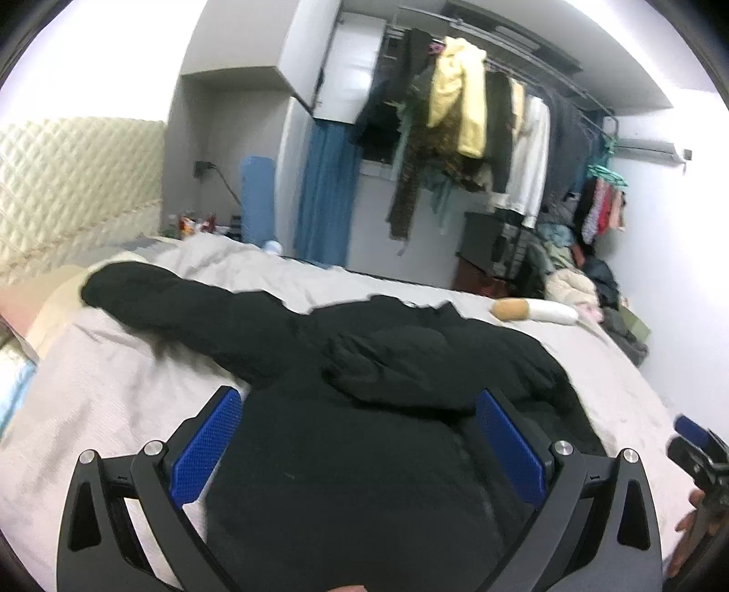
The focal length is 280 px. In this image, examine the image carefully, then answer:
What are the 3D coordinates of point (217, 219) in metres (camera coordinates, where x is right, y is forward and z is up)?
(-0.719, 1.262, 0.441)

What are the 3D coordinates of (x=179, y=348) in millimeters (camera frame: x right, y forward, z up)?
(-303, 404, -72)

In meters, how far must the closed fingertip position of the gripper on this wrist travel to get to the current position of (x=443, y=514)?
0.18

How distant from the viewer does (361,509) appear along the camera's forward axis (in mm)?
198

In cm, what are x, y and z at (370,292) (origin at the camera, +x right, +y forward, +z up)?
(3.5, 79.9, 3.7)

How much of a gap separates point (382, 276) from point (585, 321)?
5.525ft

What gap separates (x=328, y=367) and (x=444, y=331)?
0.632 ft

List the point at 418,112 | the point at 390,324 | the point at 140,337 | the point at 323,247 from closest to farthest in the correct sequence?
the point at 140,337 → the point at 390,324 → the point at 418,112 → the point at 323,247

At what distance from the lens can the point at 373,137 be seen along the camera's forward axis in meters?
1.51

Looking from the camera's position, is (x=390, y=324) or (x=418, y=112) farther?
(x=418, y=112)

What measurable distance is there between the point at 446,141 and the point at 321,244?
4.053 feet

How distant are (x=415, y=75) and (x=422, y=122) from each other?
0.26 m

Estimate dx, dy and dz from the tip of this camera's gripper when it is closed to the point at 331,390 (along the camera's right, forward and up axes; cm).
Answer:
(-3.6, 23.5, -7.9)

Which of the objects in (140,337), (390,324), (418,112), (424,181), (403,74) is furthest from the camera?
(424,181)

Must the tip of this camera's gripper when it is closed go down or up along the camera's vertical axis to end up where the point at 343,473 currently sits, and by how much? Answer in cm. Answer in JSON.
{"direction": "down", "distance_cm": 12.8}

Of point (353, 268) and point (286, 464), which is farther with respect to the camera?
point (353, 268)

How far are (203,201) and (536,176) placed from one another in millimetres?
1688

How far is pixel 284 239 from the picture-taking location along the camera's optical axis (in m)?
1.64

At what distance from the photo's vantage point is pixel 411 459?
266 mm

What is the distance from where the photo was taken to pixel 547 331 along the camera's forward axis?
74.4 centimetres

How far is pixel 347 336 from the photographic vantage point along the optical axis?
418 millimetres

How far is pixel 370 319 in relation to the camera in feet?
1.76

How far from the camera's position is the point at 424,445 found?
290mm

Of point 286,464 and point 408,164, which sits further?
point 408,164

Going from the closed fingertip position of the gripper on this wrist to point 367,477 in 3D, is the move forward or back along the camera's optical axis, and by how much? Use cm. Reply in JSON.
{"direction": "forward", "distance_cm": 10.7}

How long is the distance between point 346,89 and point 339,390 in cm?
197.2

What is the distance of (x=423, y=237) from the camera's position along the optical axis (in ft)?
7.21
